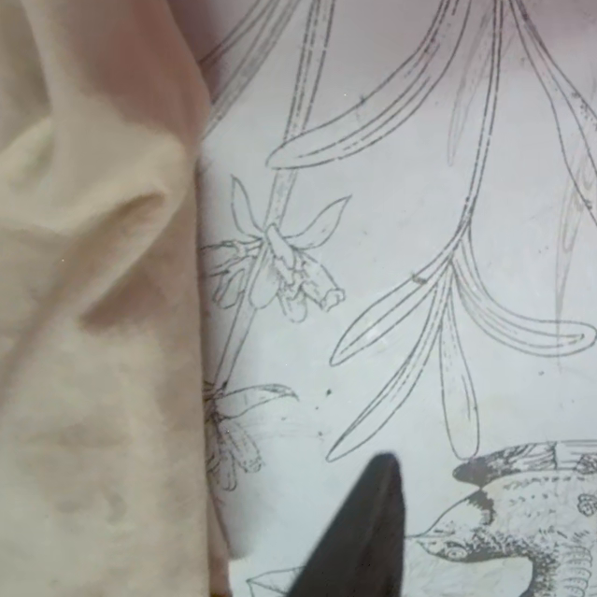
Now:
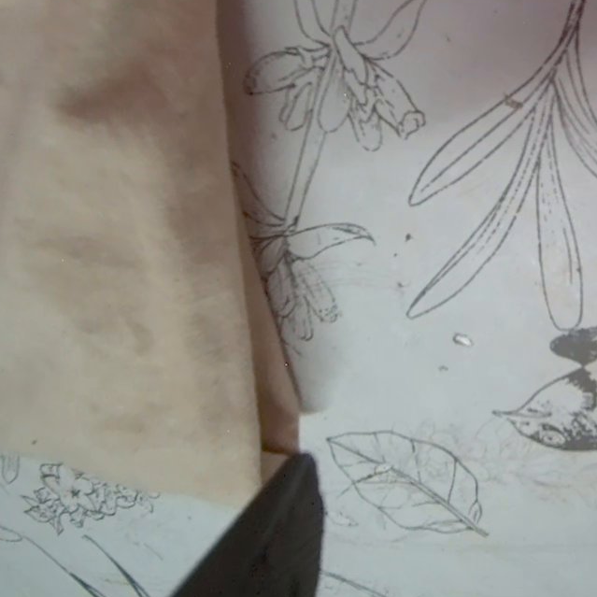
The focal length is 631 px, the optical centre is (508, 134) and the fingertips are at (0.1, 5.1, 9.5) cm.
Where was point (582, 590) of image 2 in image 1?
out of view
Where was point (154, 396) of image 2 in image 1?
[118, 561]
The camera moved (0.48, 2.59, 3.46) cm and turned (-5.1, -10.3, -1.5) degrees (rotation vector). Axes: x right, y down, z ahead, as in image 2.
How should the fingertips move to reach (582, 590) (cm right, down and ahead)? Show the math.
Same point in image 1: out of view, so can't triangulate
Depth ≈ 17.9 cm
Right of the camera ≈ 2.1 cm
Down from the camera ≈ 12.1 cm
From the fingertips = (right, down, depth) - fingertips = (2.1, 12.1, 17.9) - (0.1, 5.1, 9.5) = (2.0, 7.0, 8.4) cm
Between the fingers? no
